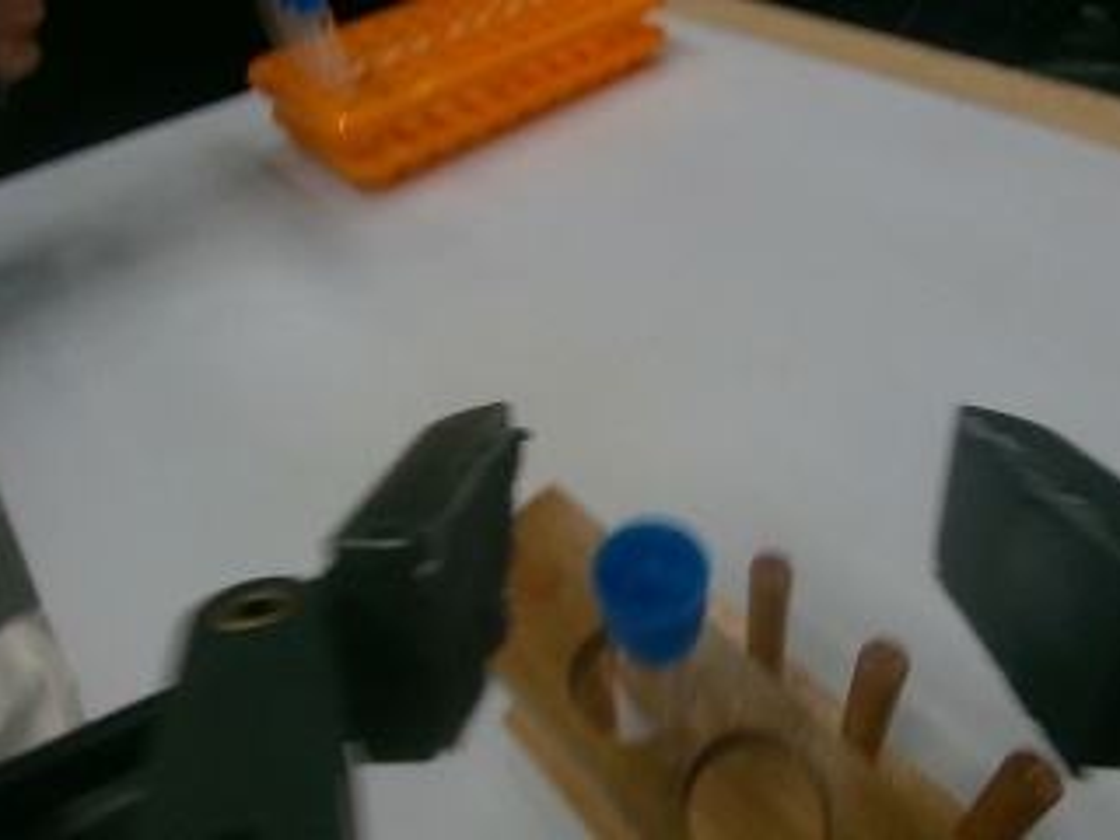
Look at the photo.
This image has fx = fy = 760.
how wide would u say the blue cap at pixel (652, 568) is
1.4 centimetres.
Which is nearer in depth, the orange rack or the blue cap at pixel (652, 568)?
The blue cap.
